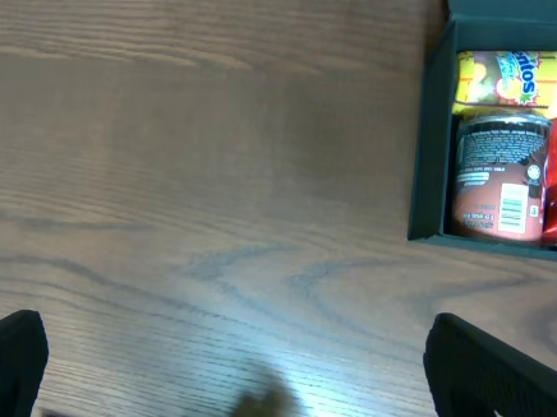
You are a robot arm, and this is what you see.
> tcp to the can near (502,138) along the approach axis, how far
Still 23.7 centimeters.
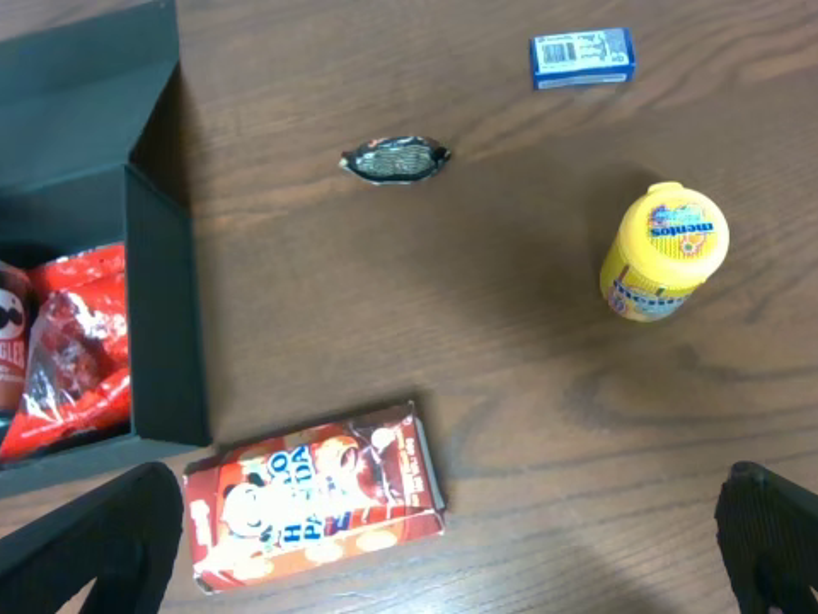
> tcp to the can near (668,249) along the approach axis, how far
Still 20.7 centimeters.
